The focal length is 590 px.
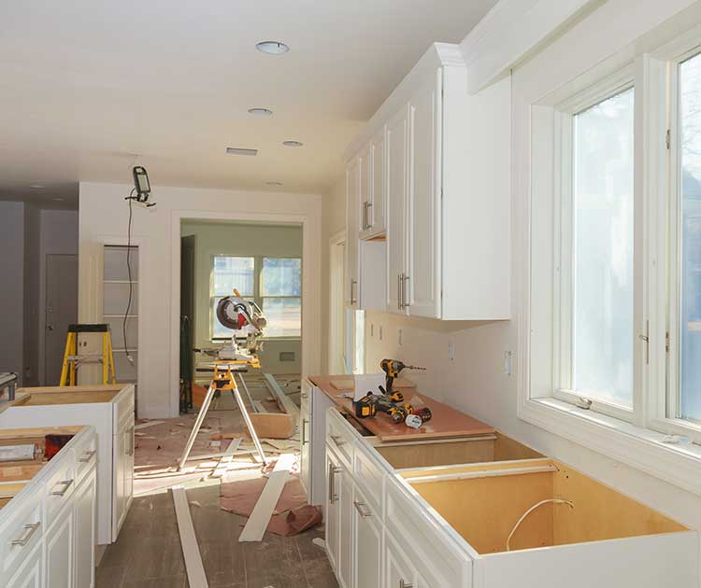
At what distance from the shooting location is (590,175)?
212 cm

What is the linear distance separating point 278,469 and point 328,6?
3.39 meters

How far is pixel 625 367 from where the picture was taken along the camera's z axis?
1.92m

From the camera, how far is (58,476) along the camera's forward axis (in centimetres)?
202

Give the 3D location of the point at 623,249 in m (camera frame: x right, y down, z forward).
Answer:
(0.89, -0.14, 1.93)

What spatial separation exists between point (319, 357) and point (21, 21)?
4.93 metres

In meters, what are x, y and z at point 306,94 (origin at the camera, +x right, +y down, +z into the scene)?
(-0.26, -1.16, 3.44)

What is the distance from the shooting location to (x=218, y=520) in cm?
365

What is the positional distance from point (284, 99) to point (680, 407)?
272 centimetres

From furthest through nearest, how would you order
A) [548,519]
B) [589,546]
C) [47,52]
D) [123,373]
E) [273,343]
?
[273,343] → [123,373] → [47,52] → [548,519] → [589,546]

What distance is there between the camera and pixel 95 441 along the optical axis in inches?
108

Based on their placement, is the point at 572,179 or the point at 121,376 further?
the point at 121,376

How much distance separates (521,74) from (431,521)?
1.70 m

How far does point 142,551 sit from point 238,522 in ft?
1.97

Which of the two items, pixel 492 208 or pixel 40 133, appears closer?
pixel 492 208

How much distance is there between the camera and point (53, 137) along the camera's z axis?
4.46 meters

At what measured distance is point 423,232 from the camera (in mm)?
2416

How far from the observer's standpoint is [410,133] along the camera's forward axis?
255 cm

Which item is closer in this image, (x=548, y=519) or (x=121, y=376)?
(x=548, y=519)

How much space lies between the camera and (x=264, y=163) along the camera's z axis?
5336 millimetres

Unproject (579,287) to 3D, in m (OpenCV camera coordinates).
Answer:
(0.84, -0.03, 2.18)

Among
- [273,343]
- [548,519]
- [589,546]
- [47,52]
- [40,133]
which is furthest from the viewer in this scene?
[273,343]

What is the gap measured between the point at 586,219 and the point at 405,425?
1109mm
